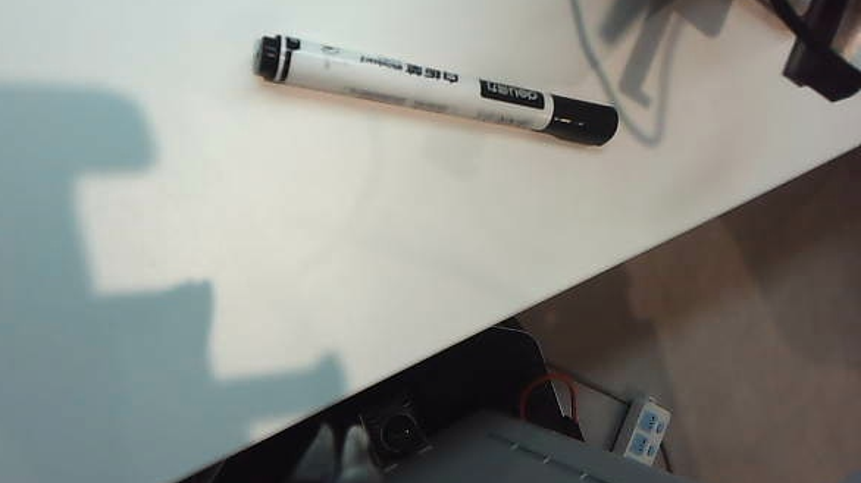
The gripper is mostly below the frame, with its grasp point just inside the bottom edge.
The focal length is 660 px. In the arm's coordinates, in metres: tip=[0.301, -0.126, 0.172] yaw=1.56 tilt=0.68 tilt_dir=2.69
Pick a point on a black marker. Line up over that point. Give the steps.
Black marker: at (284, 60)
Spot straight below the gripper: (237, 342)
Gap right in the image ≈ 0.009 m
Gap up in the image ≈ 0.095 m
Image right, in the arm's axes = (cos(yaw), sin(yaw)) = (cos(1.56), sin(1.56)) = (0.011, 1.000)
Image up, in the arm's axes = (-sin(yaw), cos(yaw)) = (-1.000, 0.011)
Move = gap right * image right + gap up * image up = 0.009 * (0.011, 1.000) + 0.095 * (-1.000, 0.011) = (-0.095, 0.010) m
Goal = tip + move = (0.301, -0.126) + (-0.095, 0.010) = (0.206, -0.116) m
Distance to move = sqrt((-0.095)^2 + 0.010^2) = 0.096 m
Already lined up (within 0.02 m)? 0.096 >= 0.02, so no
